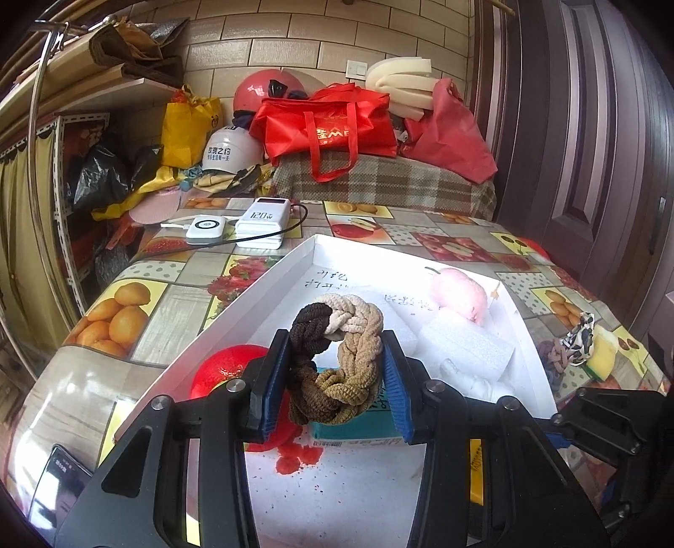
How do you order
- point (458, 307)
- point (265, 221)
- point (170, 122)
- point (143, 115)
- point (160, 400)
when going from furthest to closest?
1. point (143, 115)
2. point (170, 122)
3. point (265, 221)
4. point (458, 307)
5. point (160, 400)

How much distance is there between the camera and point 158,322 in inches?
7.87

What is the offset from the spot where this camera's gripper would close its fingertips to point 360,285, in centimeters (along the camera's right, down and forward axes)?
(3.2, -2.4, 17.0)

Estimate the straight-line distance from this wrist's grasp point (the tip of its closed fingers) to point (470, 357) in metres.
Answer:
0.134

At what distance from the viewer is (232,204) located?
511 millimetres

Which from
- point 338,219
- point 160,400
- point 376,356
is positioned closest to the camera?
point 160,400

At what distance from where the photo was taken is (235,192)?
68.4 centimetres

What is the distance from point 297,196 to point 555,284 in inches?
27.16

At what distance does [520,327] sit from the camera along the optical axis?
0.198 m

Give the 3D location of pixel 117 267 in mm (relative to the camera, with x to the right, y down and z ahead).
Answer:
(-724, -27, 646)

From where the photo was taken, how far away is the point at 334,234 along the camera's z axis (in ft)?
1.446

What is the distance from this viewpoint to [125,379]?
13.9 cm

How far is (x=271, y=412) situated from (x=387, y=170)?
734 millimetres

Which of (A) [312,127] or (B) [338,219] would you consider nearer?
(B) [338,219]

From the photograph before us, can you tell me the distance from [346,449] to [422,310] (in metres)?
0.179

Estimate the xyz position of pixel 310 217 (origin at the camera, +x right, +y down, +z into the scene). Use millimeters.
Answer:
(-45, -116, 505)

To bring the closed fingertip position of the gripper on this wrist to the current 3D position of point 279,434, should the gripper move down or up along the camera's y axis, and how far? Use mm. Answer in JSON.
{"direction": "down", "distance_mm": 49}

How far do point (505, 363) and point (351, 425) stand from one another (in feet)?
0.497

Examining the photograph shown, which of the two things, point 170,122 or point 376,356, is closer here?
point 376,356

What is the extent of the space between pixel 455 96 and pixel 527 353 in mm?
822

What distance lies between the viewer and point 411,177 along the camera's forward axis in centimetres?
70.7

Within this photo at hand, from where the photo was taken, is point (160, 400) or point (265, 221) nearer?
point (160, 400)

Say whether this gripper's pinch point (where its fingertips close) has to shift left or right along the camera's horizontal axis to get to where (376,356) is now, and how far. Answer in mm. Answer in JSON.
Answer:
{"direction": "right", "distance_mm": 18}

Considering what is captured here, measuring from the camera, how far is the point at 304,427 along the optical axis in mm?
143

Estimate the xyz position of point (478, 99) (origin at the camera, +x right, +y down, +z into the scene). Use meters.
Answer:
(0.583, -0.706, 0.736)

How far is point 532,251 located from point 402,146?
55.0 centimetres

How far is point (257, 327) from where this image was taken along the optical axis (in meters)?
0.218
